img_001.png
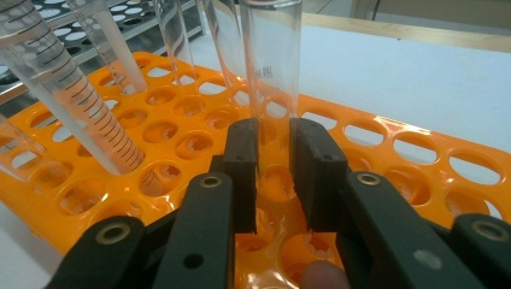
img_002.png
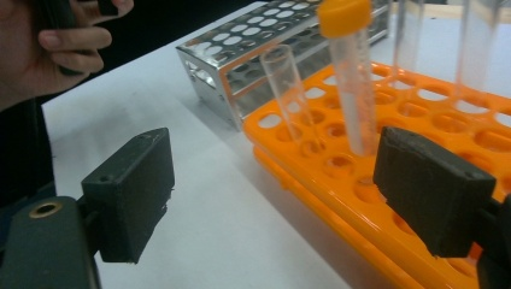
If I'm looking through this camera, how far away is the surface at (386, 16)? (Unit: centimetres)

Somewhere near 32.2 cm.

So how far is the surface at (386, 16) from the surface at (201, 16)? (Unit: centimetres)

Looks like 48.7 cm.

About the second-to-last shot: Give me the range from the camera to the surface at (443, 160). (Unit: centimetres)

Roughly 11.0 cm.

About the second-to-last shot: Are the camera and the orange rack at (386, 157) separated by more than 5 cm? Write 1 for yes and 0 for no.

1

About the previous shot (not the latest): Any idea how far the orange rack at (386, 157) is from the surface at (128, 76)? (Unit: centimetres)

I'd say 14.4 cm.

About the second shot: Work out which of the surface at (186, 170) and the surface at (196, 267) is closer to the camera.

The surface at (196, 267) is nearer the lens.

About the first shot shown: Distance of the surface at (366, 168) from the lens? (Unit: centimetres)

It's about 11.4 cm away.

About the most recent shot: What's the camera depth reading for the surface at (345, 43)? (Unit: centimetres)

Estimated at 10.8 cm.

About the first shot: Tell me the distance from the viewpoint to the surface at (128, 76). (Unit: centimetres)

It's roughly 15.3 cm from the lens.

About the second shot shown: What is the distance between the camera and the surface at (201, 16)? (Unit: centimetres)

Approximately 66.6 cm.

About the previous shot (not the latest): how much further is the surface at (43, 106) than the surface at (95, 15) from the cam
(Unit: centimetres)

2.3 cm.

